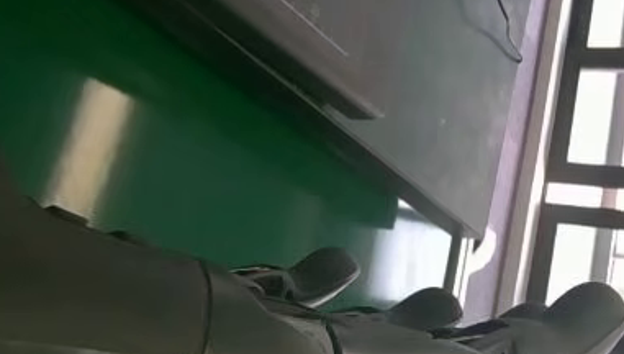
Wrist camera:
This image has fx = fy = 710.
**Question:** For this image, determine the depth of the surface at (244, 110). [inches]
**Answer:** 18.4 in

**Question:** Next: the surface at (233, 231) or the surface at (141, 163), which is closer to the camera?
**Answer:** the surface at (141, 163)

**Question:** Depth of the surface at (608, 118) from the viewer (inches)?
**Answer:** 91.8 in

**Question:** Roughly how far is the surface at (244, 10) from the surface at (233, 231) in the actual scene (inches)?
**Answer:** 7.0 in

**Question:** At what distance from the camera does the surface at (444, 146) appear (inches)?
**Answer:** 22.9 in

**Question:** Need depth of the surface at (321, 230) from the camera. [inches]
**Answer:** 21.6 in

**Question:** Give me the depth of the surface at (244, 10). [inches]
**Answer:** 13.4 in

